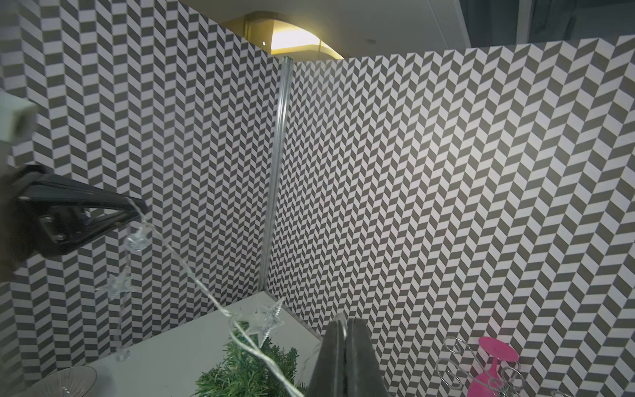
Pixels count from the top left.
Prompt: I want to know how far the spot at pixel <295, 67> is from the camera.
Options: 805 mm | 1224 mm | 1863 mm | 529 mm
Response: 805 mm

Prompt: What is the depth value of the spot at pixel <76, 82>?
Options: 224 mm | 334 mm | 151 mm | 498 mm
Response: 498 mm

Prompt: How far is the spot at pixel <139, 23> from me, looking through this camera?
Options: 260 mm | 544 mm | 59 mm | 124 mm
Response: 544 mm

